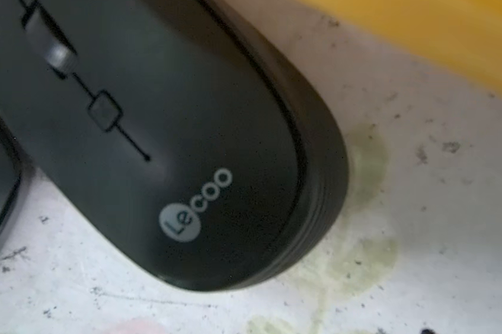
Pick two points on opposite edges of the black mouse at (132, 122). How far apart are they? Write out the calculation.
Actual span ≈ 5.6 cm
Edge pixels: (65, 194), (235, 14)
Span in pixels = √((235 - 65)² + (194 - 14)²) = 248 px
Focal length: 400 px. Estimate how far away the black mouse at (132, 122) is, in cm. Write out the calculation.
Depth = focal length × actual span / span in pixels = 400 × 5.6 / 248 = 9.0 cm
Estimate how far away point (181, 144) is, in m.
0.086
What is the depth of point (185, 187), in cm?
8.8
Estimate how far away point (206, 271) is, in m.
0.094
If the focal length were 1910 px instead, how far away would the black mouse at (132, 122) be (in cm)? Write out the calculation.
Depth = focal length × actual span / span in pixels = 1910 × 5.6 / 248 = 43.1 cm
